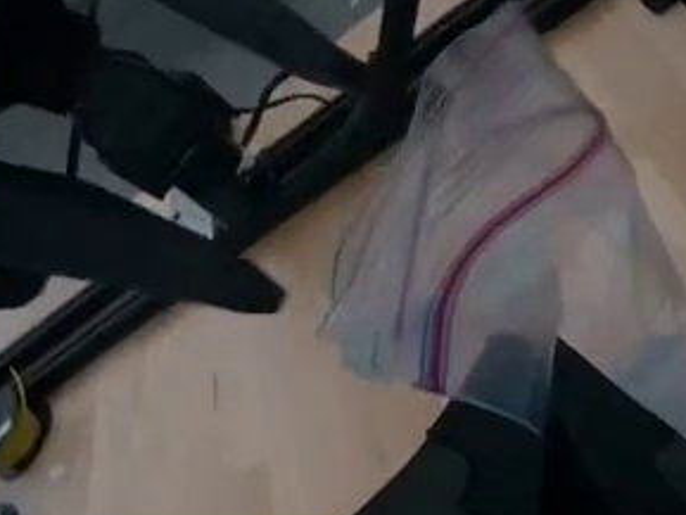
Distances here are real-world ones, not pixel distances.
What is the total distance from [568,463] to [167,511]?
1.698ft

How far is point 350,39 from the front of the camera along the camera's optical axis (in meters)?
0.72

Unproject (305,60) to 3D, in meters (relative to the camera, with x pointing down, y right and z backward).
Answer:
(-0.031, -0.006, -0.123)

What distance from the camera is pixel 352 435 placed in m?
0.48

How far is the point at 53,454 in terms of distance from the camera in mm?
682

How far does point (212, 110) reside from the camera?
0.58m

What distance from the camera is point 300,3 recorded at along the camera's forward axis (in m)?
2.50

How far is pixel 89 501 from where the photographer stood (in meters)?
0.62

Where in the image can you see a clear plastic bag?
[513, 243]

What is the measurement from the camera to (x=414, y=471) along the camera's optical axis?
0.225ft

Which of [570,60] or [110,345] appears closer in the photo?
[570,60]

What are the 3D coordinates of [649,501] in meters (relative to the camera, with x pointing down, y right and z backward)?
(0.020, 0.025, -0.060)

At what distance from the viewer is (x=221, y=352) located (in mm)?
608

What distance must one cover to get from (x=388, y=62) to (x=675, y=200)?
24.0 cm

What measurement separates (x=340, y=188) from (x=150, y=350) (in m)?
0.21

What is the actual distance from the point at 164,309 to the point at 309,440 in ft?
0.79

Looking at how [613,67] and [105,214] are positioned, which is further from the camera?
[613,67]
